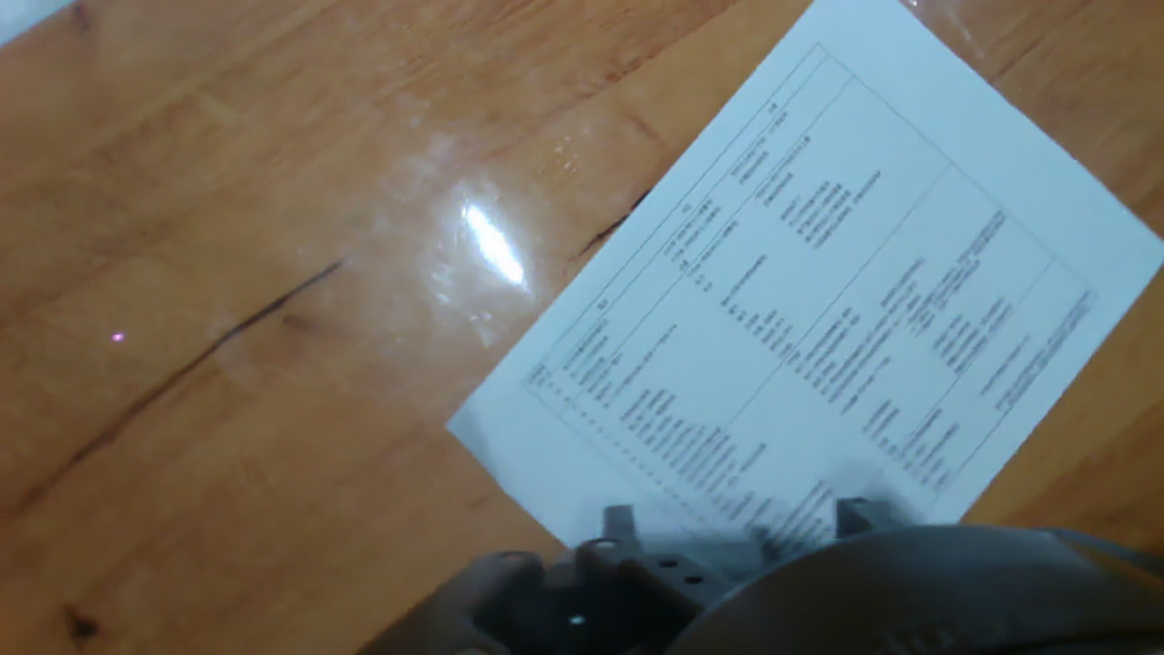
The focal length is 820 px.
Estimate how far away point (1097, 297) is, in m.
0.400
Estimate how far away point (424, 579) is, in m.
0.372
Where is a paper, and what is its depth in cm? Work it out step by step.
Pixel: (830, 324)
Edges: (650, 532), (1016, 111)
Apparent span = √((1016 − 650)² + (532 − 111)²) = 558 px
Real span ≈ 27.0 cm
Depth = focal length × real span ÷ apparent span = 820 × 27.0 ÷ 558 = 39.7 cm
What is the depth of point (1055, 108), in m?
0.405
